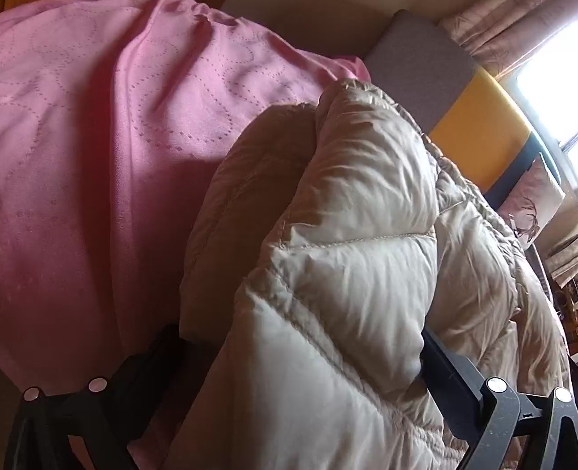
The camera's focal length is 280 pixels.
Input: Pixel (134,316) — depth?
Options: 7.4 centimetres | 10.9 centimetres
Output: 10.9 centimetres
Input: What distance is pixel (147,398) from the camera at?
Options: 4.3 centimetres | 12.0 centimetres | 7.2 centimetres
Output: 7.2 centimetres
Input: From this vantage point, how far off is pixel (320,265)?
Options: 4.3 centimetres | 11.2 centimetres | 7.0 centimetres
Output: 7.0 centimetres
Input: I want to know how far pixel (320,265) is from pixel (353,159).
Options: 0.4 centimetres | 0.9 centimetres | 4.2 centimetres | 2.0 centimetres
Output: 4.2 centimetres
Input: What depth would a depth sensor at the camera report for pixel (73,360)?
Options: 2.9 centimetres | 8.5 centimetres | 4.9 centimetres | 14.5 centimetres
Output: 8.5 centimetres
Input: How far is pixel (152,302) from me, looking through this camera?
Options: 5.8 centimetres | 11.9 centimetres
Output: 11.9 centimetres
